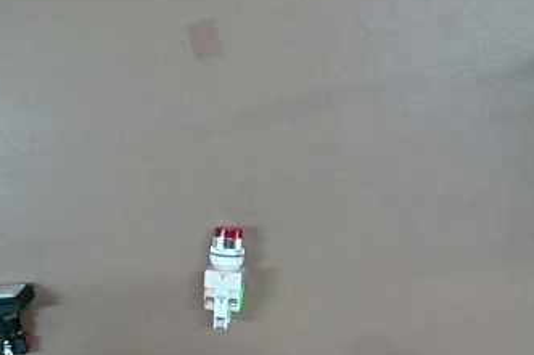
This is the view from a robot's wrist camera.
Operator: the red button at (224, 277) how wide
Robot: 33 millimetres
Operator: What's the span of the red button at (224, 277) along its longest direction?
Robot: 84 millimetres
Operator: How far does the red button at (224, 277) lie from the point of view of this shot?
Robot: 508 millimetres
